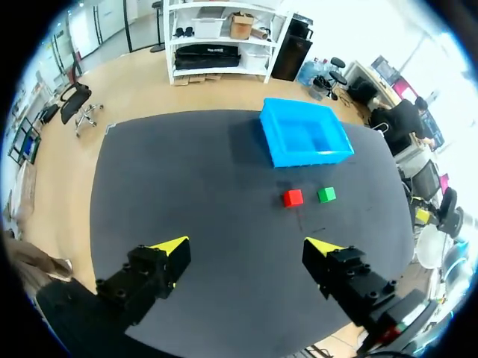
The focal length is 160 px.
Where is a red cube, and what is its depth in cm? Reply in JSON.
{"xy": [292, 198], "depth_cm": 30.8}
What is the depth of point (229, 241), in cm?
28.0
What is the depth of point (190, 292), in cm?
22.6
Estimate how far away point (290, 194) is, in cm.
31.0
